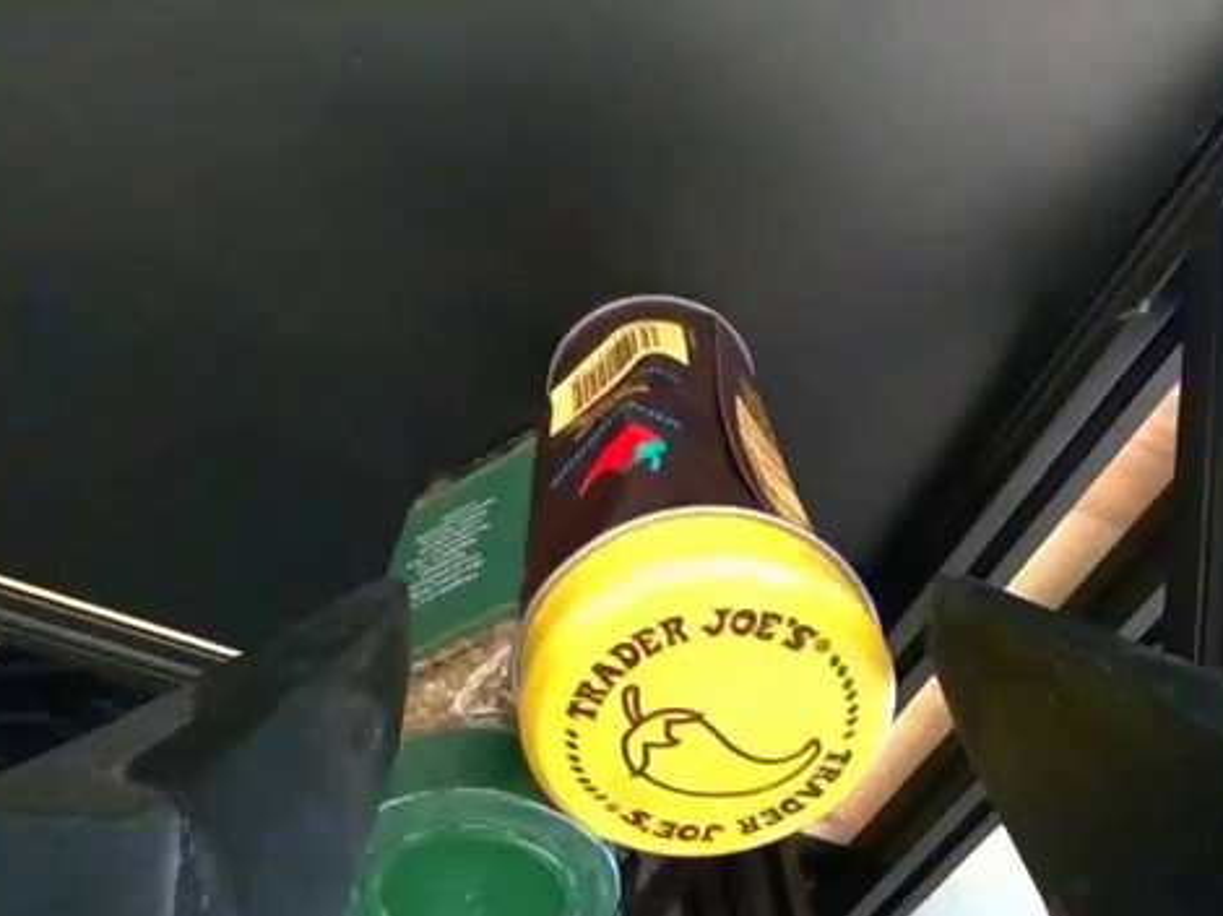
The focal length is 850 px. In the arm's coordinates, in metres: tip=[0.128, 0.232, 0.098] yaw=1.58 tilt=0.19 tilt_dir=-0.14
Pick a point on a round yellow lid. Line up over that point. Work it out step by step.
Round yellow lid: at (683, 638)
Spot straight below the gripper: (683, 616)
Gap right in the image ≈ 0.000 m
Gap up in the image ≈ 0.004 m
Image right, in the arm's axes = (cos(yaw), sin(yaw)) = (cos(1.58), sin(1.58)) = (-0.009, 1.000)
Image up, in the arm's axes = (-sin(yaw), cos(yaw)) = (-1.000, -0.009)
Move = gap right · image right + gap up · image up = 0.000 · (-0.009, 1.000) + 0.004 · (-1.000, -0.009) = (-0.004, 0.000) m
Target = tip + move = (0.128, 0.232) + (-0.004, 0.000) = (0.124, 0.232) m
Distance to move = √((-0.004)² + 0.000²) = 0.004 m
Lined up already (within 0.02 m)? 0.004 < 0.02, so yes
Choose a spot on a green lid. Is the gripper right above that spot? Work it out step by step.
Green lid: at (490, 873)
Spot straight below the gripper: (683, 616)
Gap right in the image ≈ -0.026 m
Gap up in the image ≈ -0.045 m
Image right, in the arm's axes = (cos(yaw), sin(yaw)) = (cos(1.58), sin(1.58)) = (-0.009, 1.000)
Image up, in the arm's axes = (-sin(yaw), cos(yaw)) = (-1.000, -0.009)
Move = gap right · image right + gap up · image up = -0.026 · (-0.009, 1.000) + (-0.045) · (-1.000, -0.009) = (0.045, -0.026) m
Target = tip + move = (0.128, 0.232) + (0.045, -0.026) = (0.173, 0.206) m
Distance to move = √(0.045² + (-0.026)²) = 0.052 m
Lined up (within 0.02 m)? 0.052 ≥ 0.02, so no
